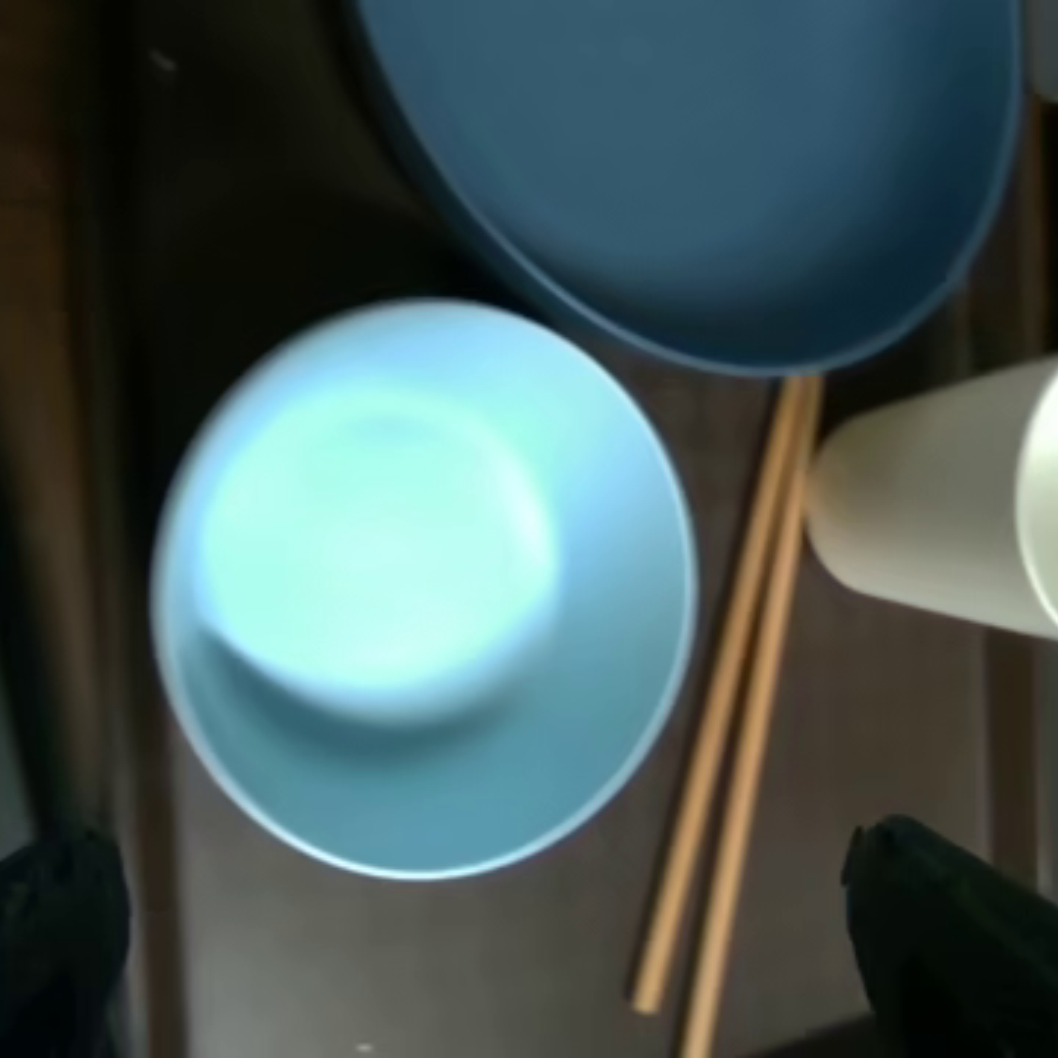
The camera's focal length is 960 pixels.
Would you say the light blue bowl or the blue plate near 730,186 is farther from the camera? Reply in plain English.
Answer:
It's the blue plate.
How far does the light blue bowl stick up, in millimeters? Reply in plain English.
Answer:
I'd say 44mm.
